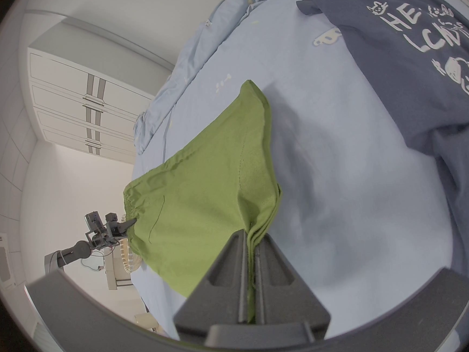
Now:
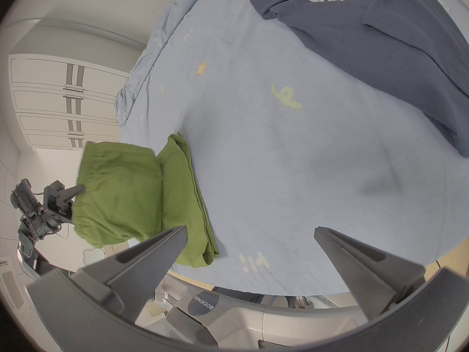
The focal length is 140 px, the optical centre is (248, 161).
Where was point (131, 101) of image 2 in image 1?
[149, 136]
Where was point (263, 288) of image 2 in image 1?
out of view
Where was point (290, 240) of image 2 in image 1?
out of view
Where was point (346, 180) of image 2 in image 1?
out of view
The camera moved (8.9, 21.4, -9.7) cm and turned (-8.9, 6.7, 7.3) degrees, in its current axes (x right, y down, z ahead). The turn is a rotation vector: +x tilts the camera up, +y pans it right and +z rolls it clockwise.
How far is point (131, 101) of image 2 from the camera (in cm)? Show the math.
In image 1: (149, 136)
Lens distortion: too large to triangulate
Depth: about 68.4 cm
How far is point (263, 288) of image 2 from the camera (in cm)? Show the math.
In image 1: out of view, so can't triangulate
Depth: about 16.6 cm
